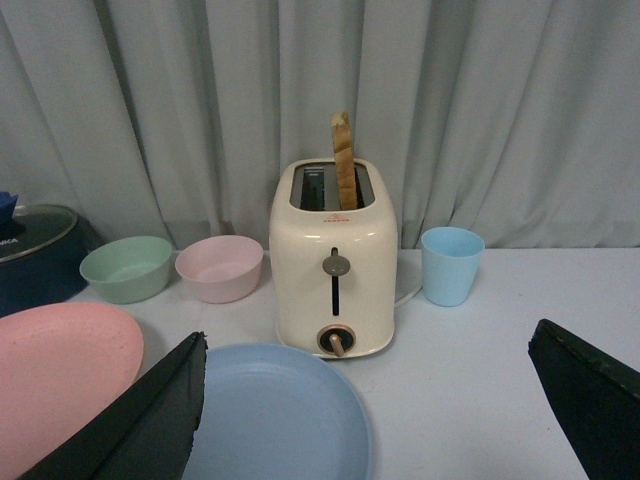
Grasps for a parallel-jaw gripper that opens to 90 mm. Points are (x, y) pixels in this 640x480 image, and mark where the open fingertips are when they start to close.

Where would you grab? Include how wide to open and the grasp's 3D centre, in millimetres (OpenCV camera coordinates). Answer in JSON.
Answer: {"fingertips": [[413, 266], [482, 280]], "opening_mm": 81, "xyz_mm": [152, 34, 479]}

